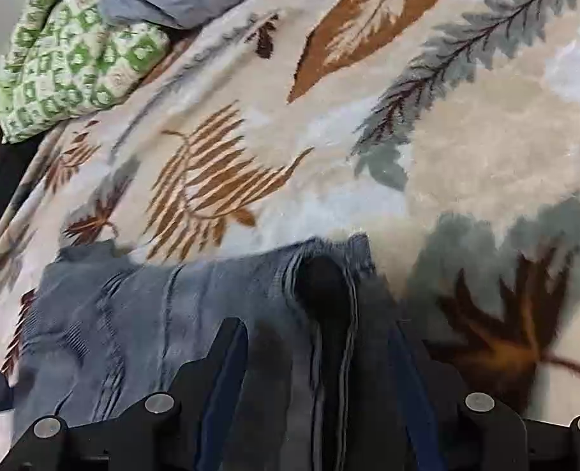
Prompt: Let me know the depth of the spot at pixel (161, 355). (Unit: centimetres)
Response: approx. 14.9 centimetres

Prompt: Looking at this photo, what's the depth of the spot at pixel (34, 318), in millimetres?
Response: approx. 204 millimetres

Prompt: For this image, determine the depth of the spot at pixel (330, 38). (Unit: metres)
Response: approx. 0.282 metres

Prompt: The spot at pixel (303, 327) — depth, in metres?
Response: approx. 0.130 metres

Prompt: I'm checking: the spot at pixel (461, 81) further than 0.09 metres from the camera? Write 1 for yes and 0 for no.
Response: 1

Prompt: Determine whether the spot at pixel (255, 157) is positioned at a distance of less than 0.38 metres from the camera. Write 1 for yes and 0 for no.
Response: 1

